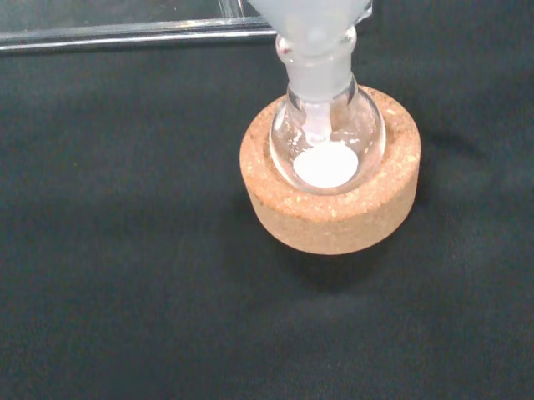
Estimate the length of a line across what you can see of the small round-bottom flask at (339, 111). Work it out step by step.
Actual size ≈ 4.2 cm
Edge pixels: (274, 119), (376, 107)
Size in the image = √((376 − 274)² + (119 − 107)²) = 103 px
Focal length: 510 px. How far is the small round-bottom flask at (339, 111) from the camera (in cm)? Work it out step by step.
Distance from the camera = focal length × actual size ÷ size in the image = 510 × 4.2 ÷ 103 = 20.8 cm
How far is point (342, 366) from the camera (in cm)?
19.3
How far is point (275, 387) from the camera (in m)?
0.192
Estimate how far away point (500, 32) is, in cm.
28.2
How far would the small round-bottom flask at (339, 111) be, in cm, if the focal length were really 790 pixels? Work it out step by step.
Distance from the camera = focal length × actual size ÷ size in the image = 790 × 4.2 ÷ 103 = 32.2 cm
